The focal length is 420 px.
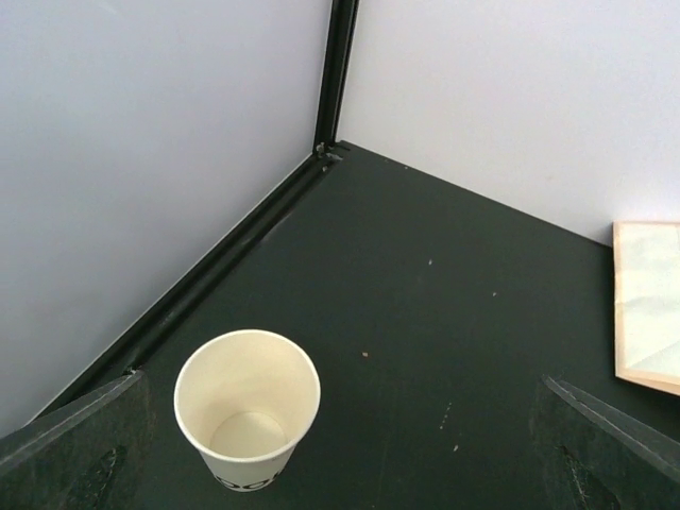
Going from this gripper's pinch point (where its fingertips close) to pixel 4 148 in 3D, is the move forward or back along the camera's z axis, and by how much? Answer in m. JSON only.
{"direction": "forward", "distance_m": 0.157}

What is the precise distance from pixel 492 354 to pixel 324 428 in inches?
7.84

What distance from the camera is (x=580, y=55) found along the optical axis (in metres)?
0.503

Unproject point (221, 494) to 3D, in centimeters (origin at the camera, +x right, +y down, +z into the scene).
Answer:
(-9.0, 17.8, 31.0)

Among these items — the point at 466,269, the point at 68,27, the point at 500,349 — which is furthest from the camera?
the point at 466,269

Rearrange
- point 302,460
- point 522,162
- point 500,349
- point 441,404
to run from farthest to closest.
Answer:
point 522,162 > point 500,349 > point 441,404 > point 302,460

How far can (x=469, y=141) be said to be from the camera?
628 mm

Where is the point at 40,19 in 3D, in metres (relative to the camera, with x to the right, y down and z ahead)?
(-0.178, -0.141, 0.243)

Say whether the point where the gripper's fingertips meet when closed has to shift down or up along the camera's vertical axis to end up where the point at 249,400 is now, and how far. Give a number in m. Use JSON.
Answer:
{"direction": "down", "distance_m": 0.080}

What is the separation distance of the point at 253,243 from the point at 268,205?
103 mm

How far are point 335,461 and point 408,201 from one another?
0.382 m

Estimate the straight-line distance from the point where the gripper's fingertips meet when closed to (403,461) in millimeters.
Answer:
293

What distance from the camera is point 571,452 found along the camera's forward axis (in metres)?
0.080

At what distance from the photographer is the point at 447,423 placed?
379mm

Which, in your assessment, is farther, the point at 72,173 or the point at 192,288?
the point at 192,288

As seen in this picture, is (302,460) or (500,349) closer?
(302,460)

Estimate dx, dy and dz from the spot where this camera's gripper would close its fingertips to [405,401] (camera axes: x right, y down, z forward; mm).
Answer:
(59, 100, 293)

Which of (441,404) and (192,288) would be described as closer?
(441,404)

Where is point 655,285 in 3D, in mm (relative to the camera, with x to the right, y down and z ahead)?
(387, 33, 507)

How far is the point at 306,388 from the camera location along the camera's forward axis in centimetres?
28.0

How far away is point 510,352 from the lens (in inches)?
17.61

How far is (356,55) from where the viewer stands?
62.4cm

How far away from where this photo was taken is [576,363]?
0.450 meters

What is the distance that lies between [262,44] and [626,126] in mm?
464

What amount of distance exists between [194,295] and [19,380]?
16.3cm

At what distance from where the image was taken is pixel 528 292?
515 millimetres

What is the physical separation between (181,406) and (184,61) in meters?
0.289
